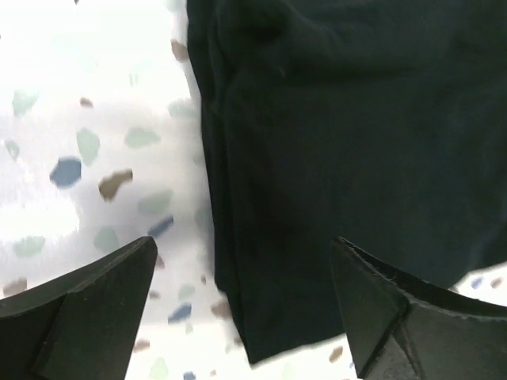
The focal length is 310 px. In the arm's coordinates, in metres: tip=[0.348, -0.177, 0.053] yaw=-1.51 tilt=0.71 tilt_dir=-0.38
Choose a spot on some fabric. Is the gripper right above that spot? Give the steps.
Fabric: pixel (354, 115)
Where the gripper would land: (223, 223)
Error right in the image ~ 0.085 m
Error up in the image ~ 0.062 m
Image right, in the arm's axes = (cos(yaw), sin(yaw)) = (cos(-1.51), sin(-1.51)) = (0.061, -0.998)
Image up, in the arm's axes = (-sin(yaw), cos(yaw)) = (0.998, 0.061)
Move = error right * image right + error up * image up = 0.085 * (0.061, -0.998) + 0.062 * (0.998, 0.061) = (0.067, -0.081) m
New position = tip + move = (0.348, -0.177) + (0.067, -0.081) = (0.415, -0.258) m
Distance to move = sqrt(0.067**2 + (-0.081)**2) = 0.105 m
Lined up (within 0.02 m)? 0.105 >= 0.02, so no
